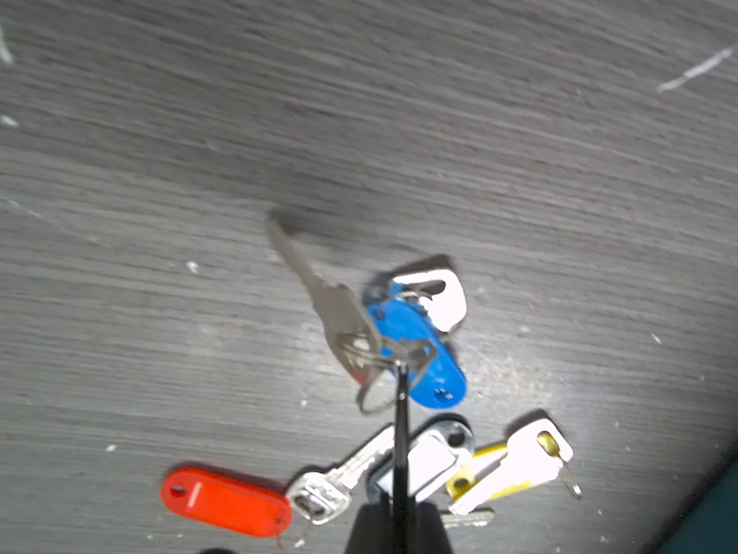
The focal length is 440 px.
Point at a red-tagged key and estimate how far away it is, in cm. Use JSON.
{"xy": [226, 503], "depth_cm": 16.4}
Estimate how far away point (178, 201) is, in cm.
12.6
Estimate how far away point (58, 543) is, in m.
0.167
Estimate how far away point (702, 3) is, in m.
0.123
